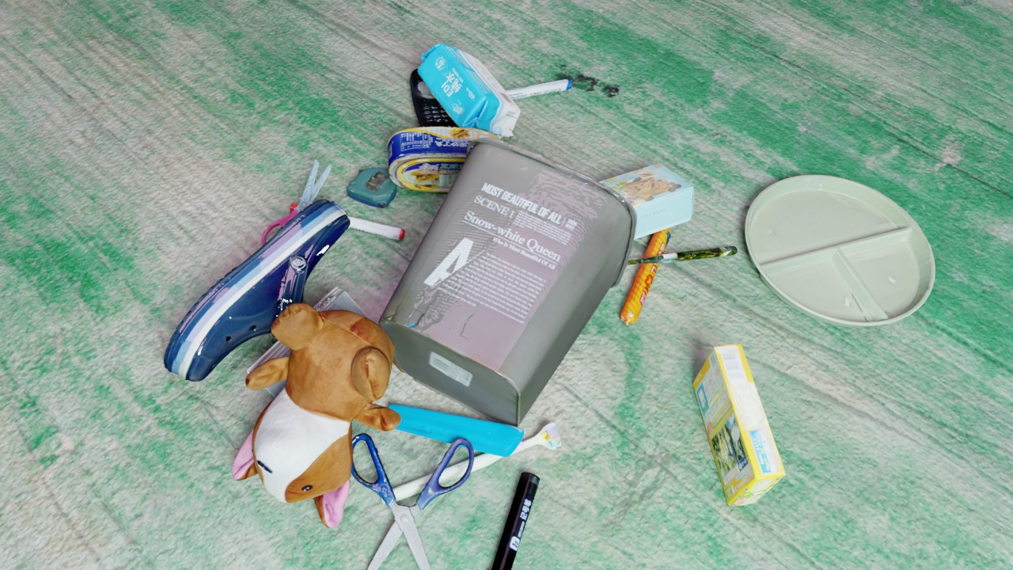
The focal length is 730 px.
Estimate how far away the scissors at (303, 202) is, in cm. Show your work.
Edge pixels: (319, 163), (262, 244)
Real size parallel to the image plane ≈ 12.0 cm
Apparent size = sqrt((319 - 262)^2 + (244 - 163)^2) = 99 px
Distance = focal length * real size / apparent size = 730 * 12.0 / 99 = 88.5 cm
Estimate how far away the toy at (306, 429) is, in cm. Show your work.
Edge pixels: (367, 317), (272, 495)
Real size parallel to the image plane ≈ 18.3 cm
Apparent size = sqrt((367 - 272)^2 + (495 - 317)^2) = 202 px
Distance = focal length * real size / apparent size = 730 * 18.3 / 202 = 66.1 cm
